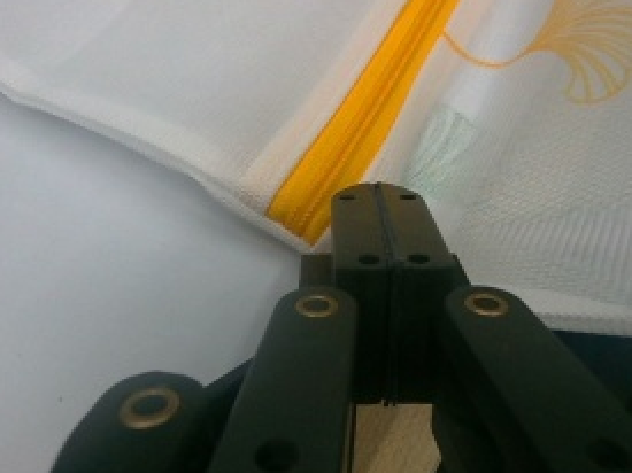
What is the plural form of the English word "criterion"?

The plural form of "criterion" is "criteria".

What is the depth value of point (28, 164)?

About 12.0 cm from the camera.

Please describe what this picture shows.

The picture shows a dark robotic gripper with its jaws together at the edge of a white mesh fabric item that has a yellow-orange zipper and a printed decorative pattern, resting on a pale surface.

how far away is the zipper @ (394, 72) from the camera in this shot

Its depth is about 12.7 cm.

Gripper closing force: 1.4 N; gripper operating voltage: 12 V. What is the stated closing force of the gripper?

The stated closing force of the gripper is 1.4 N.

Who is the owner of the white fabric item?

The owner of the fabric item cannot be determined from the photo.

